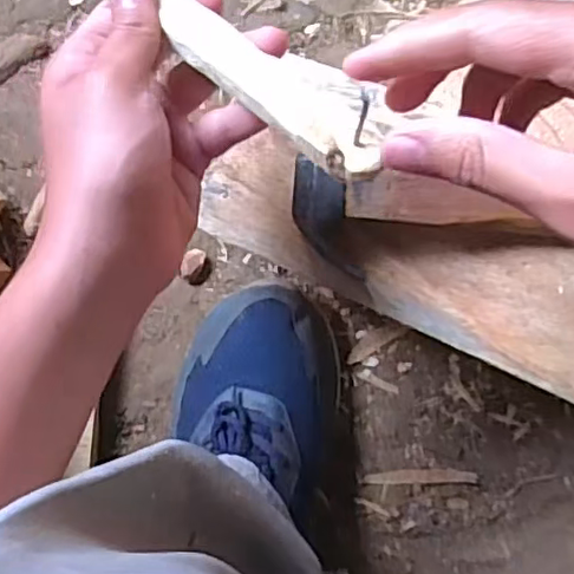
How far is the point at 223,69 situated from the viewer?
0.269 m

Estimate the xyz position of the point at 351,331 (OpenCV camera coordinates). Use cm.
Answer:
(4.6, 3.2, 52.4)

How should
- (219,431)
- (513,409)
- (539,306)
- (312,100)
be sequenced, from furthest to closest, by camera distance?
(513,409), (219,431), (539,306), (312,100)

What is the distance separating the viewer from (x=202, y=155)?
0.971 ft

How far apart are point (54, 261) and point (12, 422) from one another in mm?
62

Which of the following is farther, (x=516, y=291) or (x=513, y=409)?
(x=513, y=409)

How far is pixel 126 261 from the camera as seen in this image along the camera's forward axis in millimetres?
256

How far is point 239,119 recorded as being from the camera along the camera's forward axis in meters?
0.285

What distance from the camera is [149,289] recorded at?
0.915 feet

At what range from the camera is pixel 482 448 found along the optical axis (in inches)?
20.42

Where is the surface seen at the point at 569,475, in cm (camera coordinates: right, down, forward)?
(19.4, 12.9, 51.6)

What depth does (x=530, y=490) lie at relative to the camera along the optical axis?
0.519m

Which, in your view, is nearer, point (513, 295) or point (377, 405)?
point (513, 295)

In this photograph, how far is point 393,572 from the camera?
52.9 centimetres

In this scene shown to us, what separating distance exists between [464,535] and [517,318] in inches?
8.39

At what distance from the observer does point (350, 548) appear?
53.0 cm

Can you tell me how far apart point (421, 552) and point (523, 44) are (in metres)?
0.421

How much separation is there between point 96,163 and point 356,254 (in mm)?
179

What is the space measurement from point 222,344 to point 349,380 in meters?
0.100

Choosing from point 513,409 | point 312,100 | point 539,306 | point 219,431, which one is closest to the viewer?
point 312,100

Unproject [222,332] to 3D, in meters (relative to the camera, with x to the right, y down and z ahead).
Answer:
(-0.045, 0.031, 0.489)

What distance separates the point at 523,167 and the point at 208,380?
323mm
